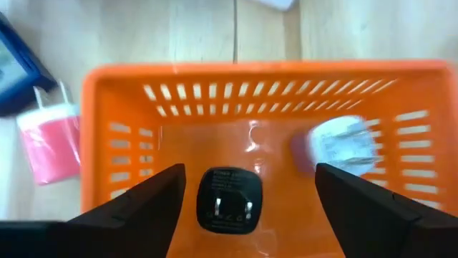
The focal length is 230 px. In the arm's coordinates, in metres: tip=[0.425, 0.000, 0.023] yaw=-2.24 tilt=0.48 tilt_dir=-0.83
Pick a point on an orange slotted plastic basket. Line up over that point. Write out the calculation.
Orange slotted plastic basket: pixel (258, 143)
Spot straight below the gripper: (244, 169)
Error right in the image: about 0.008 m
Error up in the image: about 0.015 m
Image right, in the arm's axes = (cos(yaw), sin(yaw)) = (cos(-2.24), sin(-2.24)) = (-0.620, -0.784)
Image up, in the arm's axes = (-sin(yaw), cos(yaw)) = (0.784, -0.620)
Move = error right * image right + error up * image up = 0.008 * (-0.620, -0.784) + 0.015 * (0.784, -0.620) = (0.007, -0.016) m
New position = tip + move = (0.425, 0.000) + (0.007, -0.016) = (0.432, -0.016) m
Distance to move = sqrt(0.007^2 + (-0.016)^2) = 0.017 m
Lined up before the move (within 0.02 m)? 0.017 < 0.02, so yes
